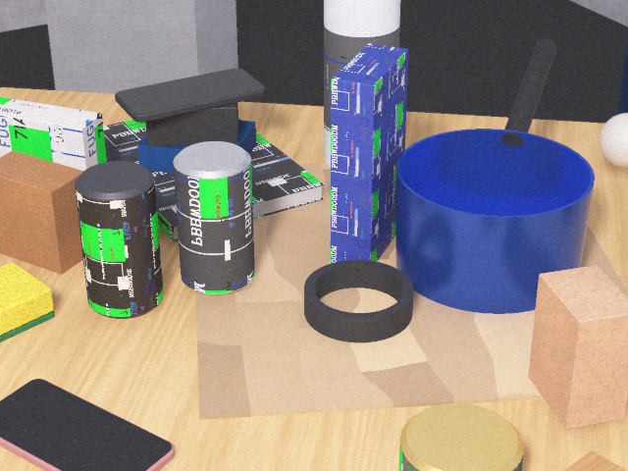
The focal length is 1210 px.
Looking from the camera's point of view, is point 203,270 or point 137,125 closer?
point 203,270

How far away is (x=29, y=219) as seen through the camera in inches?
42.42

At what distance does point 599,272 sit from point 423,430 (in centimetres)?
18.3

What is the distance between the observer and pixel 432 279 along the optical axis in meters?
1.04

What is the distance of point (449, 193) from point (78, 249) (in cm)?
35.2

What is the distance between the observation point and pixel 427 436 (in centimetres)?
84.0

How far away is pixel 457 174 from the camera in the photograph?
3.745 ft

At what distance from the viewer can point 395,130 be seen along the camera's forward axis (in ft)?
3.53

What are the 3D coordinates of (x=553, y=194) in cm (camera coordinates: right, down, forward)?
(22.1, -3.8, 111.9)

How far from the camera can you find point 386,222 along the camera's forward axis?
43.47 inches

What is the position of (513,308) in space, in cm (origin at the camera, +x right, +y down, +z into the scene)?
(16.9, 6.2, 102.7)

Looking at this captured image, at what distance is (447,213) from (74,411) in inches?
13.37

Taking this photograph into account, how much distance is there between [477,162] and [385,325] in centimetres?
22.8

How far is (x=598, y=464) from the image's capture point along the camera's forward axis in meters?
0.79

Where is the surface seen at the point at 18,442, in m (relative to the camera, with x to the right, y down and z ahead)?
(-0.216, 0.151, 0.875)

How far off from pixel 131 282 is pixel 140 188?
84 millimetres

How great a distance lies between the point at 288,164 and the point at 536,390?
0.41m

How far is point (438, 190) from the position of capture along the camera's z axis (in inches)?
44.95

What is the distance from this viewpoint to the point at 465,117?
138.3cm
